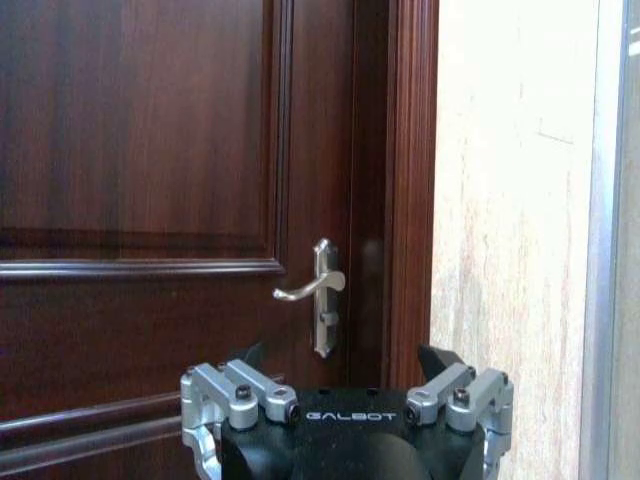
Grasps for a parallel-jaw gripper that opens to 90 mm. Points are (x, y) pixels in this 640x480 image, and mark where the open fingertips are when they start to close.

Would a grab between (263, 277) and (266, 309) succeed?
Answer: No

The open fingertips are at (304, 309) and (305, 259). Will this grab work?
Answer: Yes

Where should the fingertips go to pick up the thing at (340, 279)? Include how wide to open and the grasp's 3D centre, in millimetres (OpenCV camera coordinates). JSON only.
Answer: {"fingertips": [[302, 270], [304, 300]], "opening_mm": 36, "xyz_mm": [-34, 50, 507]}

